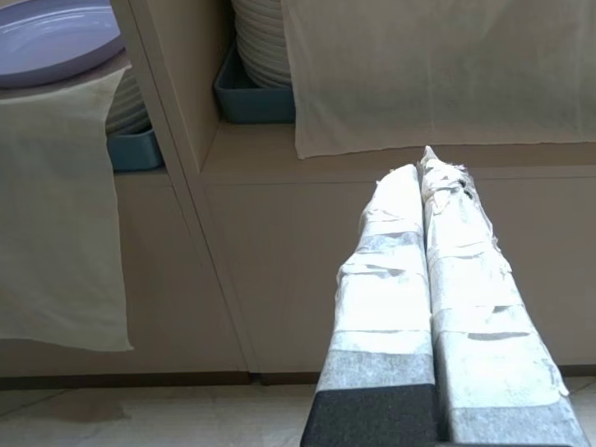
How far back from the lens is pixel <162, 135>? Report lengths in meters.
0.502 m
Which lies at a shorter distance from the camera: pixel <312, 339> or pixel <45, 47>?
pixel <45, 47>
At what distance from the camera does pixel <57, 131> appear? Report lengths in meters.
0.514 m
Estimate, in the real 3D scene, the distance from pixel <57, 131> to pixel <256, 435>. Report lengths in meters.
0.469 m
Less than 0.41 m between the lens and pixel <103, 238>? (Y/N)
N
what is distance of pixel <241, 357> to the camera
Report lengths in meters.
0.729 m
